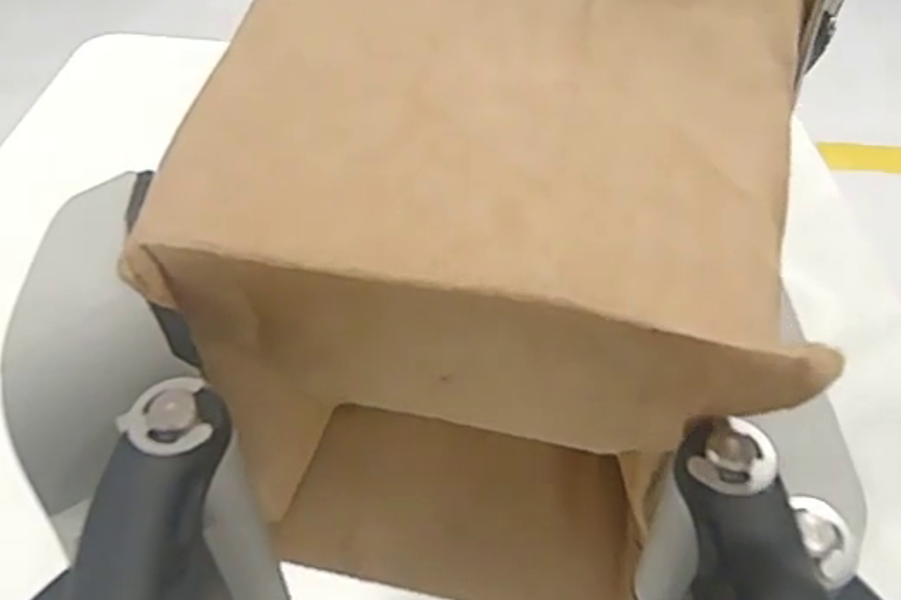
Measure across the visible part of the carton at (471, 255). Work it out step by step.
True size: about 7.3 cm
Edges: (150, 186), (784, 322)
Size in the image = sqrt((784 - 150)^2 + (322 - 186)^2) = 648 px
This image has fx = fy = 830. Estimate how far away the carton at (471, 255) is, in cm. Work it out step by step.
Distance = focal length * true size / size in the image = 830 * 7.3 / 648 = 9.4 cm
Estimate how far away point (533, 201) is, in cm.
9.6
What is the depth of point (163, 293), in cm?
9.8
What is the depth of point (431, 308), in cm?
9.2
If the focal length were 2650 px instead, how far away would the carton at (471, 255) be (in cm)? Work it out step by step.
Distance = focal length * true size / size in the image = 2650 * 7.3 / 648 = 29.9 cm
